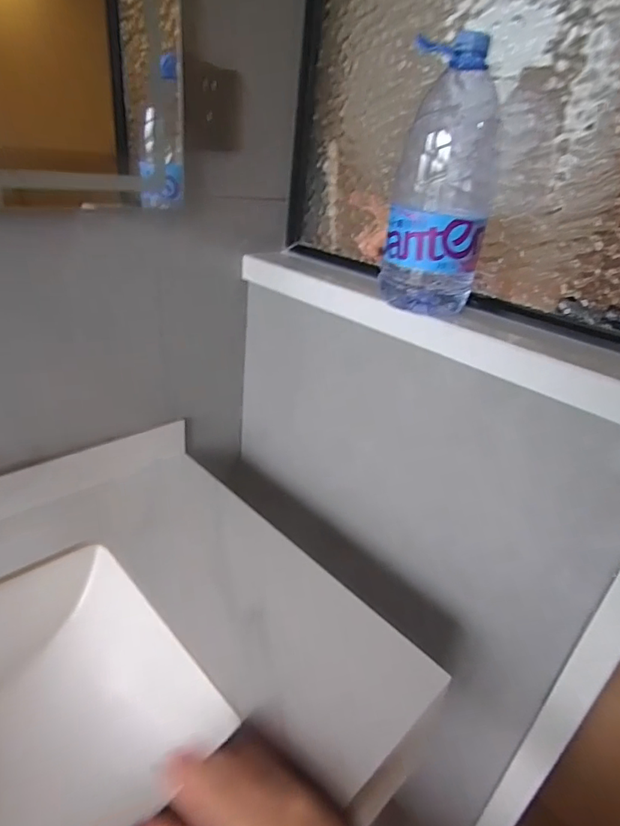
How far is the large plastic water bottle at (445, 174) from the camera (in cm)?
48.5
